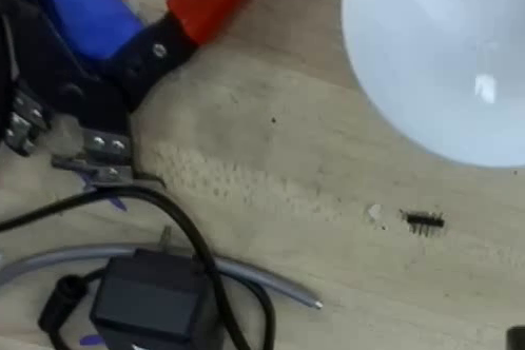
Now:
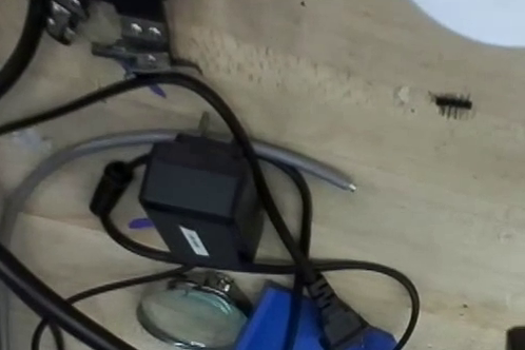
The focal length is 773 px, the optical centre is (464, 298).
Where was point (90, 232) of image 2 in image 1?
[37, 348]
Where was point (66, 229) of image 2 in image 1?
[12, 345]
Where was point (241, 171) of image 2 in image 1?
[202, 287]
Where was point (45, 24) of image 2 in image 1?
[4, 136]
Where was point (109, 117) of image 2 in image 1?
[65, 230]
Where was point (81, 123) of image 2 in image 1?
[35, 236]
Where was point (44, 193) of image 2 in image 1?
out of view
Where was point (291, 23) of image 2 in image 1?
[261, 139]
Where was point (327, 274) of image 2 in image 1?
out of view
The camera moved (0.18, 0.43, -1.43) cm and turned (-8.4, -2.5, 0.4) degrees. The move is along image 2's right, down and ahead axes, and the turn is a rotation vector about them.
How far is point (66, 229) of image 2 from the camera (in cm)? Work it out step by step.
Same point in image 1: (12, 345)
Lens distortion: small
Without the rotation = (12, 345) rotated by (8.4, 2.5, -0.4) degrees = (55, 235)
Disparity in x = 55 − 66 = -11 px
Pixels from centre = 55 − 464 = -409 px
Depth = (focal length × move right − pixels from centre × move ahead) / disparity = (773 × 0.18 − (-409) × (-1.43)) / (-11) = (139.14 − 584.87) / (-11) = -445.73 / (-11) = 40.5 cm
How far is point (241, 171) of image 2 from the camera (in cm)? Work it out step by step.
Same point in image 1: (202, 287)
Lens distortion: small
Without the rotation = (202, 287) rotated by (8.4, 2.5, -0.4) degrees = (236, 175)
Disparity in x = 236 − 241 = -5 px, too small to triangulate
Estimated depth ≈ 32.0 cm
